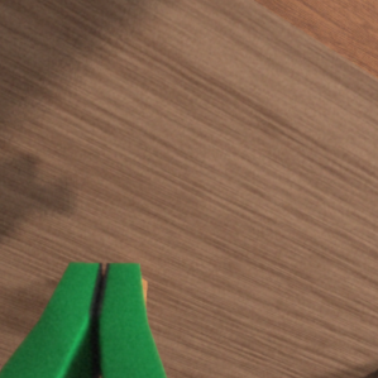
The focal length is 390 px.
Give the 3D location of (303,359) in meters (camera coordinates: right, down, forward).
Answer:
(0.105, 0.160, 0.367)

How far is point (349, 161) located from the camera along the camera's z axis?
0.931 feet

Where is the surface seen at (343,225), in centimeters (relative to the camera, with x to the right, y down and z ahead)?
(11.5, 2.9, 30.6)

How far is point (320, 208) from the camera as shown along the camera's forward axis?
29.9 cm

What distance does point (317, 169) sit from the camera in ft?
0.936

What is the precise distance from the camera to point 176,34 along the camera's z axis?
0.240m

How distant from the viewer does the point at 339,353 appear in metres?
0.366

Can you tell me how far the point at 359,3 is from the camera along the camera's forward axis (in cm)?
103.9

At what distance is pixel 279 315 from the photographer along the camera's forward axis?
0.342 meters

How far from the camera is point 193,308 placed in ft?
1.094

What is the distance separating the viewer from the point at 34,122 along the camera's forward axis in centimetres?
25.6

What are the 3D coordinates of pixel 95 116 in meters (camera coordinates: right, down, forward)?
(-0.064, -0.049, 0.258)
